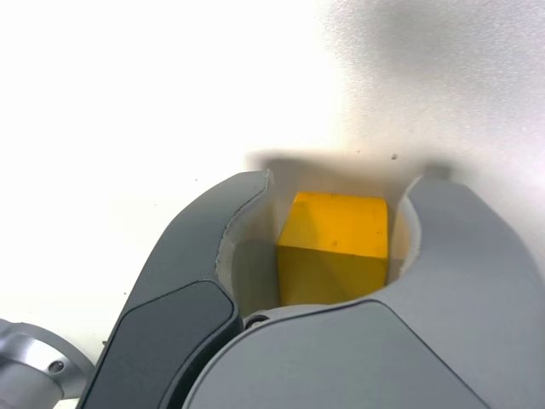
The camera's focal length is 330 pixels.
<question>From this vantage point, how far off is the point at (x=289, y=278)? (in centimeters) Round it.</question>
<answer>13 cm</answer>
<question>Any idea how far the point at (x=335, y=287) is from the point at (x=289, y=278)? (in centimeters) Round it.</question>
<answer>2 cm</answer>
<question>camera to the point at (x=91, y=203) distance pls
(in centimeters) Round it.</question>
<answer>20 cm</answer>
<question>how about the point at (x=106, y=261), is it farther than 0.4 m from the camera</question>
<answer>no</answer>
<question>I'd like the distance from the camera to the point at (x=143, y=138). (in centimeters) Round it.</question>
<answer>16 cm</answer>
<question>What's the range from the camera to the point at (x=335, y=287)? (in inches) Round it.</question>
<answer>5 in</answer>
